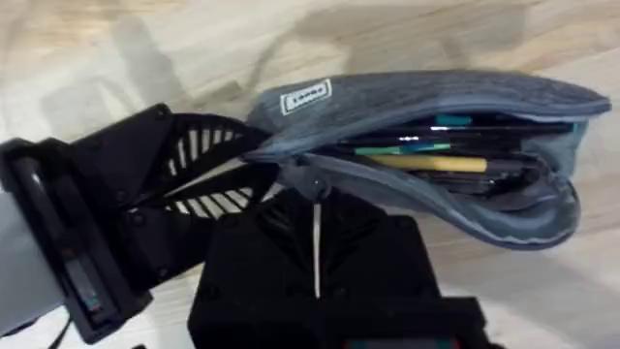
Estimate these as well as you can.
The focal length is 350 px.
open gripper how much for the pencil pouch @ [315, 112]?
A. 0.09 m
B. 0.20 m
A. 0.09 m
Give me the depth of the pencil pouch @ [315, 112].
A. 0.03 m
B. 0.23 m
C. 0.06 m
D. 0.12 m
B. 0.23 m
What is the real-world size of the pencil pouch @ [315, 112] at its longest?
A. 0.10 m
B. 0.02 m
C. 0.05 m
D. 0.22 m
D. 0.22 m
